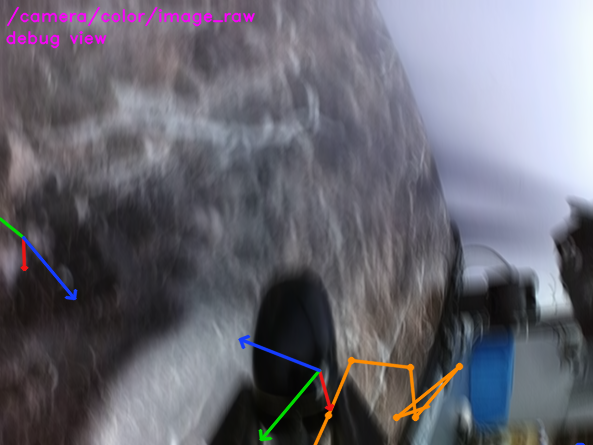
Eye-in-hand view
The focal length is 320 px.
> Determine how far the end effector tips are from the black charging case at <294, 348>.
1.1 inches
